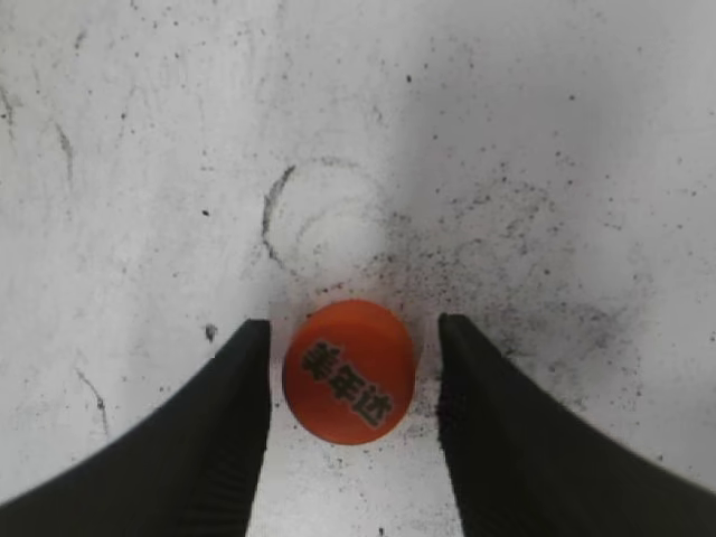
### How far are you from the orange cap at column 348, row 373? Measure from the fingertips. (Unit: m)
It measures 0.006 m.

